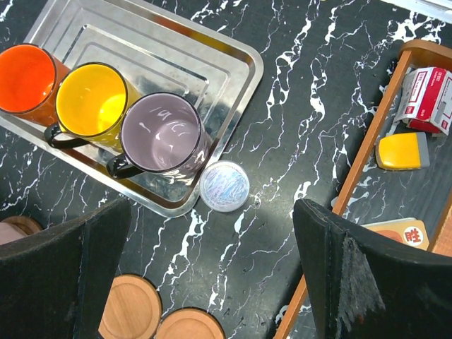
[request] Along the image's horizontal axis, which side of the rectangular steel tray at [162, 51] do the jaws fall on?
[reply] right
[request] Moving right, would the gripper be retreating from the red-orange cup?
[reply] yes
